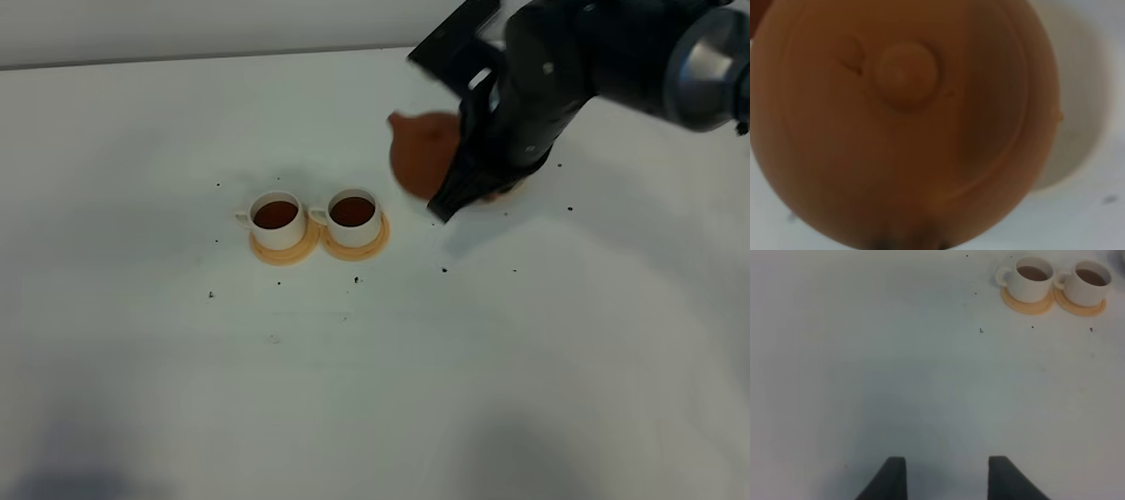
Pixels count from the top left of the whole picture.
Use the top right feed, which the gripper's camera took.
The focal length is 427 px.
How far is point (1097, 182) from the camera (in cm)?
26.6
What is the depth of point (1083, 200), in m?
0.266
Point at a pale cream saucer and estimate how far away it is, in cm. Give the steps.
Pixel: (1079, 129)
Endpoints: (1069, 12), (1071, 174)
Apparent span = sqrt((1071 - 1069)**2 + (174 - 12)**2) = 162 px
Real span ~ 9.6 cm
Distance = focal length * real span / apparent span = 427 * 9.6 / 162 = 25.3 cm
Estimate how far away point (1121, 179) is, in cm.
26.9
